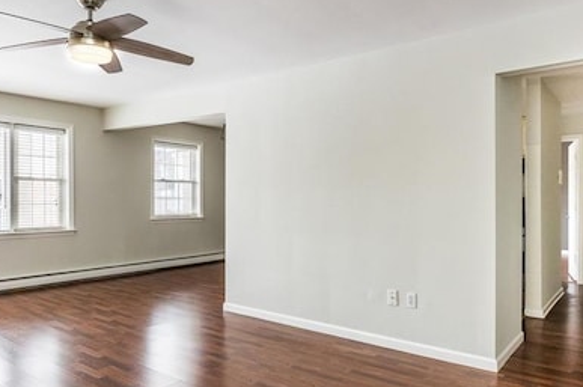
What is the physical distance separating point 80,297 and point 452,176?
15.3 ft

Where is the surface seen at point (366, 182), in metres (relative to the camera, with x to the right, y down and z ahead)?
(0.65, -0.09, 3.96)

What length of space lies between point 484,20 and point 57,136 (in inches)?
226

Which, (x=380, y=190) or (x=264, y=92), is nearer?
(x=380, y=190)

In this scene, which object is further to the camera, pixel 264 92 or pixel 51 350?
pixel 264 92

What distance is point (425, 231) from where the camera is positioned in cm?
363

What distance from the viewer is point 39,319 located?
464cm

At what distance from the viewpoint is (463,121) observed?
346 cm

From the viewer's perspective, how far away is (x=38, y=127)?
629 centimetres

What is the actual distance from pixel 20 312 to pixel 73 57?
3.34 metres

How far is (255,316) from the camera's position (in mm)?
4722

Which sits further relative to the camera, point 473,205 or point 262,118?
point 262,118

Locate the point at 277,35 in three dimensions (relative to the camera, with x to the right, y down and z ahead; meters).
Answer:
(-0.11, -1.23, 3.61)

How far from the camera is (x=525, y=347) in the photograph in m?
3.79

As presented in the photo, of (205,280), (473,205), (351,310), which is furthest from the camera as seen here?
(205,280)

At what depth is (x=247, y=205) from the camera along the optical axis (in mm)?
4880

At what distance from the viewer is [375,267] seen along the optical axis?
390cm

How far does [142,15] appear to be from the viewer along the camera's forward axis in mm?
3220

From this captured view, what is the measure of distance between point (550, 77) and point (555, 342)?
255 cm

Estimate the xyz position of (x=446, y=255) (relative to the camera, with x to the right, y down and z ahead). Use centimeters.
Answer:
(119, 48, 353)

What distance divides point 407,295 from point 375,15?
84.9 inches

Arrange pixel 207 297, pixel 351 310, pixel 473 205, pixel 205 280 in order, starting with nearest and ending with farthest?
1. pixel 473 205
2. pixel 351 310
3. pixel 207 297
4. pixel 205 280

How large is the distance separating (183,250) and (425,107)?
18.9 feet
